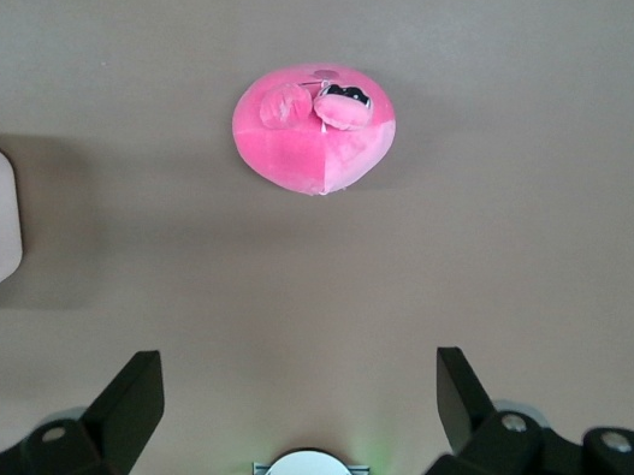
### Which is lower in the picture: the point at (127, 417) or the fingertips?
the point at (127, 417)

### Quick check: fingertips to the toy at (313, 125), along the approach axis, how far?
0.31 m

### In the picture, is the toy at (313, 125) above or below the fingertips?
above

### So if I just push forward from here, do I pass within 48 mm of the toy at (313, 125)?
no

